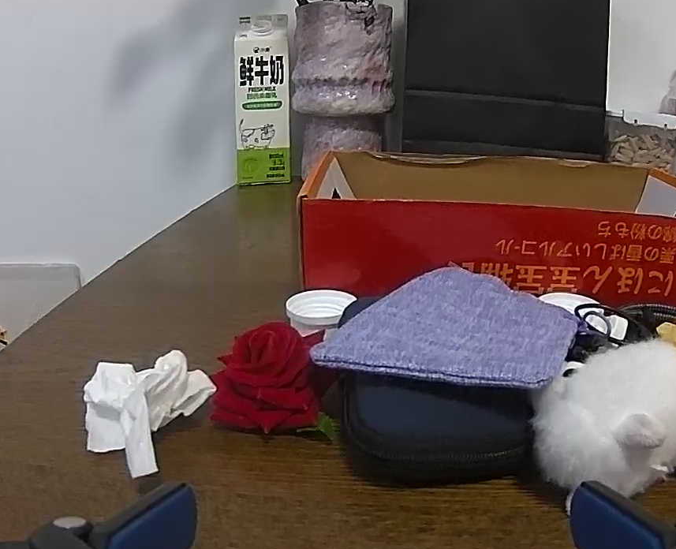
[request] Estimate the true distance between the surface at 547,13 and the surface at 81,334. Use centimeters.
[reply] 60.9 centimeters.
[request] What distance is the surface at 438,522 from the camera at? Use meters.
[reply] 0.192 meters.
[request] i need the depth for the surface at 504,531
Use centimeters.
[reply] 18.5 centimeters.
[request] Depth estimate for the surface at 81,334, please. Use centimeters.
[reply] 34.4 centimeters.
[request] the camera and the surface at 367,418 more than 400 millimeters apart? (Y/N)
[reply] N.
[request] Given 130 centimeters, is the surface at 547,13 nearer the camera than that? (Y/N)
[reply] Y.
